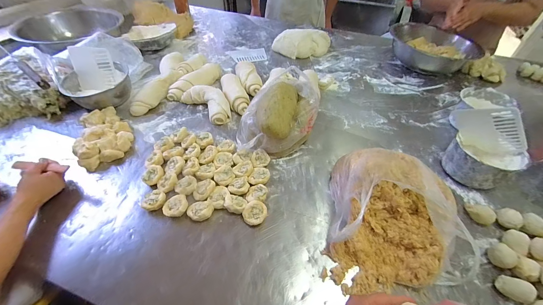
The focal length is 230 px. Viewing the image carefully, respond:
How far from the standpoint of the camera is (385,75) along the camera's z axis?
0.95 m

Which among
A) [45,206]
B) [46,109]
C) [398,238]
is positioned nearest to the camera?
[398,238]

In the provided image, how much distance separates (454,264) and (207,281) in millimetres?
478

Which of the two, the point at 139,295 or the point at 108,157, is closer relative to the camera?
the point at 139,295

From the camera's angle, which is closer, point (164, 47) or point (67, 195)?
point (67, 195)

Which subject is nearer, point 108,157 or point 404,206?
point 404,206

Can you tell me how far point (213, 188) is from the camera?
0.54 meters

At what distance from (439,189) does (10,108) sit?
3.710ft

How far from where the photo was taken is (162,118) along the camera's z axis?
721 mm

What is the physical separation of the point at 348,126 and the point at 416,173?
0.28 meters

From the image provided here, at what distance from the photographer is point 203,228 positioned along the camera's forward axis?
0.50 m

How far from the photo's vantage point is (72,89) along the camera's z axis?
2.448 ft

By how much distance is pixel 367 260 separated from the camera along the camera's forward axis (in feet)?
1.49

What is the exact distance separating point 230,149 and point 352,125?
38.9 centimetres

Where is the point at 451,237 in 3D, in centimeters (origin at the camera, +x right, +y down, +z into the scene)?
(32.5, 15.3, 42.1)

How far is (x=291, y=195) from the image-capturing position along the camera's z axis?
560mm

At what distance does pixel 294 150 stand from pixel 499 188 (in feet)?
1.69

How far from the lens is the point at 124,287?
16.32 inches

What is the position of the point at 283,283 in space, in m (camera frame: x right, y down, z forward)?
(0.023, 0.241, 0.432)

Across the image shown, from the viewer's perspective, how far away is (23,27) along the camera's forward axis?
2.862ft

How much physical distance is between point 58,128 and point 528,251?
3.829ft

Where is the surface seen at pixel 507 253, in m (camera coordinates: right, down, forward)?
(0.446, 0.191, 0.441)

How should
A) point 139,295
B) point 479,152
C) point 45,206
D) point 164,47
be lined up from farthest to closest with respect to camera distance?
point 164,47, point 479,152, point 45,206, point 139,295
